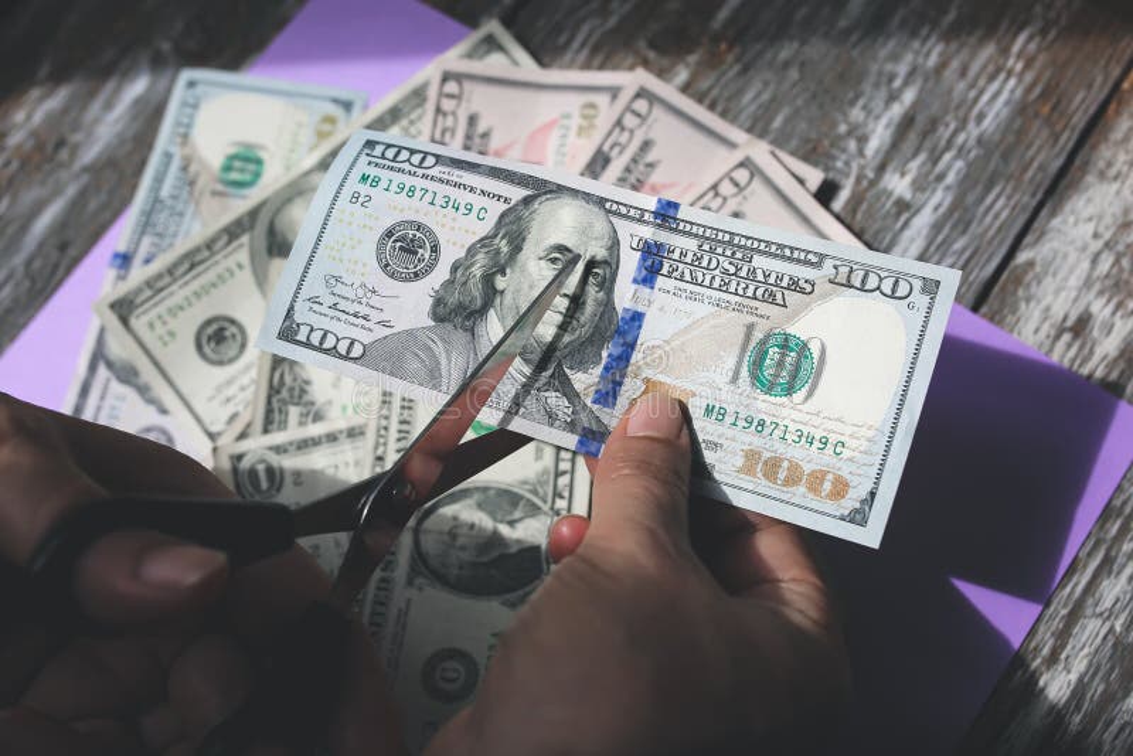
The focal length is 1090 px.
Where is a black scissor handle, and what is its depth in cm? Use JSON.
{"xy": [162, 517], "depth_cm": 21.2}
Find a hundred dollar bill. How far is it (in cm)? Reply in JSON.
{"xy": [622, 324], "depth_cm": 26.8}
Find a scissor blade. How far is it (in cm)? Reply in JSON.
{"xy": [434, 449], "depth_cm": 25.1}
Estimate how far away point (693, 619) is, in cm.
21.1
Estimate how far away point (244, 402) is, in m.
0.32
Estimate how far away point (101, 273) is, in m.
0.34
